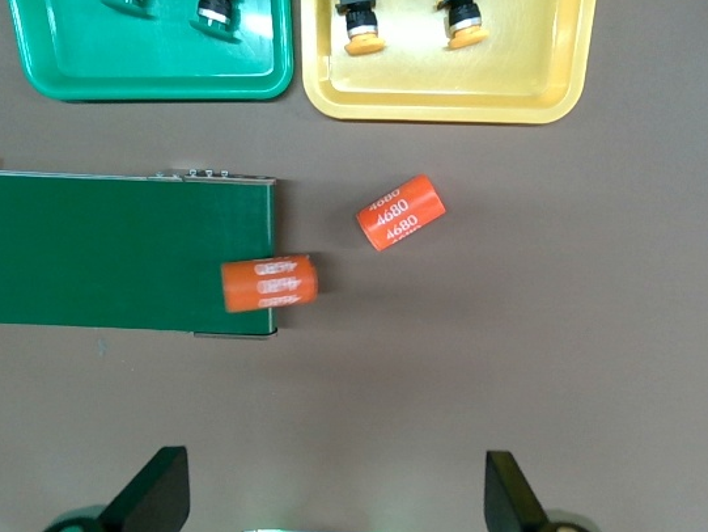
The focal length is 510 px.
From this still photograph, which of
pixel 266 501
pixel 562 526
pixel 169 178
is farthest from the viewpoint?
pixel 266 501

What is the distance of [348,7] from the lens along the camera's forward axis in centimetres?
46.3

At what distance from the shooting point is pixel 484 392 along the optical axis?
603 mm

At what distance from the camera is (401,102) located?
0.492 meters

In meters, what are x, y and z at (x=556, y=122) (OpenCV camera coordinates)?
(0.206, -0.145, 0.507)

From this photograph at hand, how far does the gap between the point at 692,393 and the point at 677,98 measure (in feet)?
1.151

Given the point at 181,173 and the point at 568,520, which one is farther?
the point at 568,520

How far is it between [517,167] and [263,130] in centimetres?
26.4

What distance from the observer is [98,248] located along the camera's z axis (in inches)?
19.25

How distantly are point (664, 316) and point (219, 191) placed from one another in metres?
0.507

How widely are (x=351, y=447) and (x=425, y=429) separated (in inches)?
3.82

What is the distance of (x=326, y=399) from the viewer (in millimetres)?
612

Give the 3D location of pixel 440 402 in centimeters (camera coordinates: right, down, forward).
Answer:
(10.5, 16.7, 60.9)

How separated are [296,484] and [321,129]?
44.4cm

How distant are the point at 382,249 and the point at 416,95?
0.513 ft

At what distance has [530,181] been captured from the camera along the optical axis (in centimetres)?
52.6

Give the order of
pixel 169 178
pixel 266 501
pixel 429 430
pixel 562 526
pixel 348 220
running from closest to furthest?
pixel 562 526
pixel 169 178
pixel 348 220
pixel 429 430
pixel 266 501

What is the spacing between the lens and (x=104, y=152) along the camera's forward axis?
533mm

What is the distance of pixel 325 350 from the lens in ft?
1.945

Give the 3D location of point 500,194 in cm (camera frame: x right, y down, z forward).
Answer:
(15.5, -7.5, 53.2)

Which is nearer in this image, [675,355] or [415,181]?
[415,181]

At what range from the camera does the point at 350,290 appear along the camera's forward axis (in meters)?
0.569

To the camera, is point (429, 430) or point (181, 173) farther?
point (429, 430)
